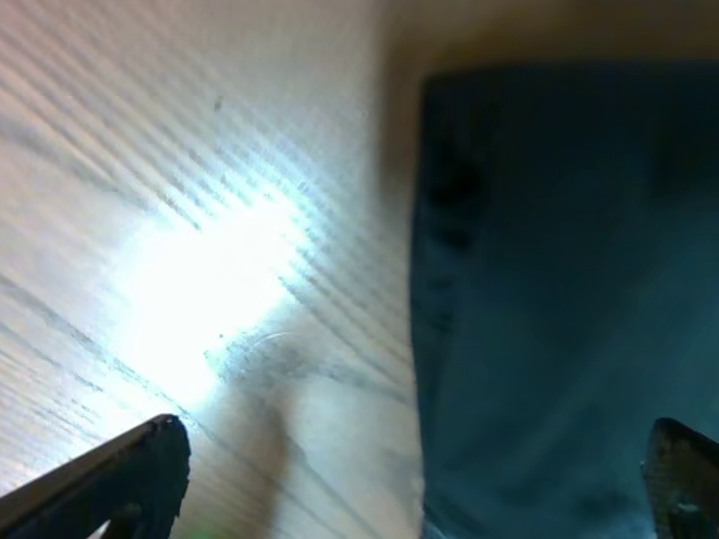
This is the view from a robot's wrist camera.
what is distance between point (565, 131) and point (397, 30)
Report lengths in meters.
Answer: roughly 0.069 meters
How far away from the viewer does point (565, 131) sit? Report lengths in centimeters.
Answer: Close to 16.9 centimeters.
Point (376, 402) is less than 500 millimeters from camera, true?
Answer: yep
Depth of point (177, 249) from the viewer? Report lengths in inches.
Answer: Its depth is about 7.9 inches.
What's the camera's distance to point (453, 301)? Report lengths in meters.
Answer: Its depth is about 0.192 meters.
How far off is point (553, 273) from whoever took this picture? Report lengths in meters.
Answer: I'd estimate 0.184 meters.
